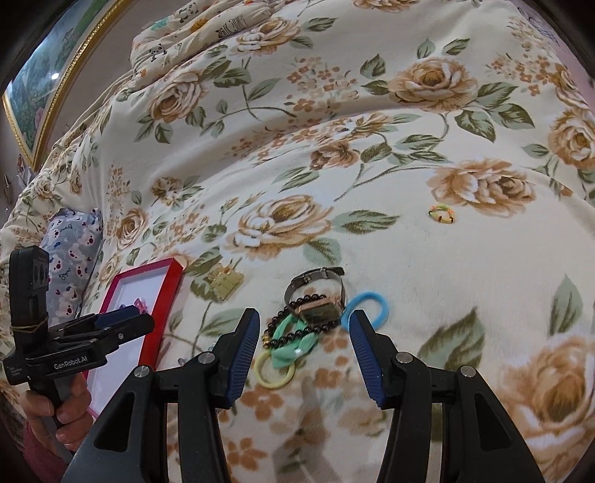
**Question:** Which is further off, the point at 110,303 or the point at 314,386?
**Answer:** The point at 110,303

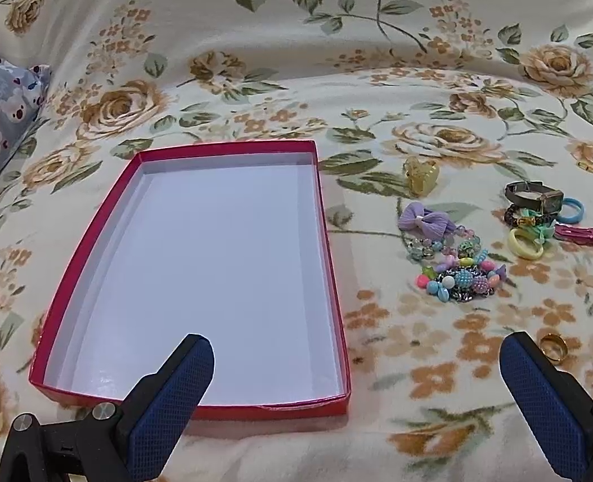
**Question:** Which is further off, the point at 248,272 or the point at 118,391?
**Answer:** The point at 248,272

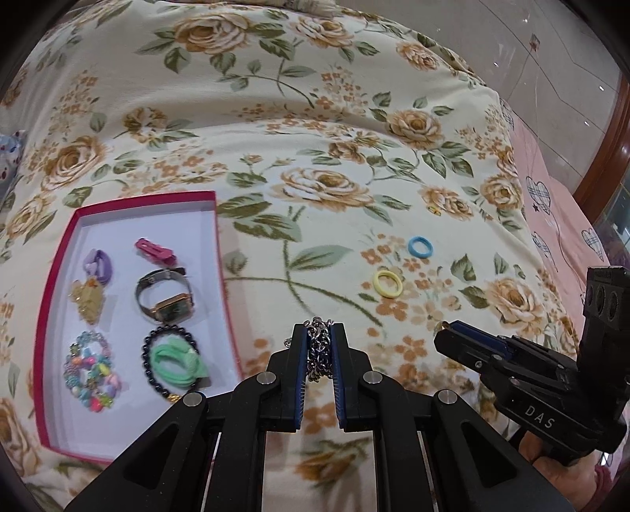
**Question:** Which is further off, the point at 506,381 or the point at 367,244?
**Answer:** The point at 367,244

